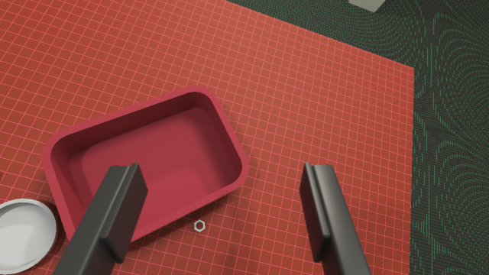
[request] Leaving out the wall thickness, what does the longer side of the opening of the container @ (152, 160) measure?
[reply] about 5.3in
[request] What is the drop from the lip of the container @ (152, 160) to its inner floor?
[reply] about 1.4in
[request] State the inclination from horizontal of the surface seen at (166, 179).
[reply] about 0 degrees
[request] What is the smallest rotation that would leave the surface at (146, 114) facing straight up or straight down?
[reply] about 90 degrees
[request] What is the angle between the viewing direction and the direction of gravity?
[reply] about 21 degrees
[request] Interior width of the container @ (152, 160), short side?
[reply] about 3.6in
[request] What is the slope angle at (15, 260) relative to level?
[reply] about 1 degree
